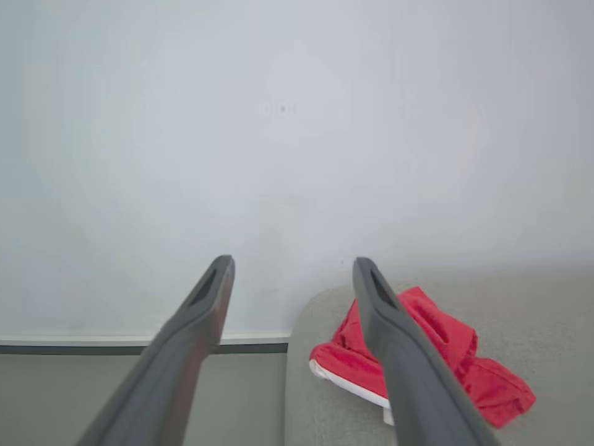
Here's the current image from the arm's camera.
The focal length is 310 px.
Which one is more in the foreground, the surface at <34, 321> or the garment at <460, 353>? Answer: the garment at <460, 353>
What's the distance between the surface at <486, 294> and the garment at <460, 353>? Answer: 20.1 cm
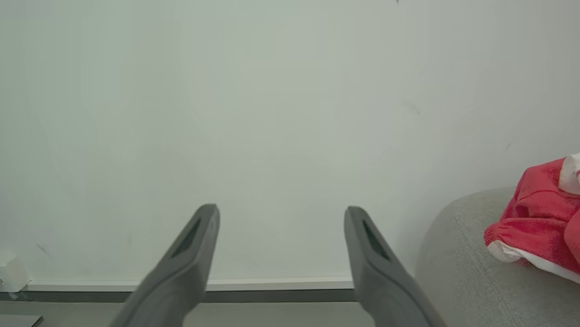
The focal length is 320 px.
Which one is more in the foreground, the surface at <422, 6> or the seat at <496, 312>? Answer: the seat at <496, 312>
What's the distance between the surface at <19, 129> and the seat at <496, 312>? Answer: 87.2 cm
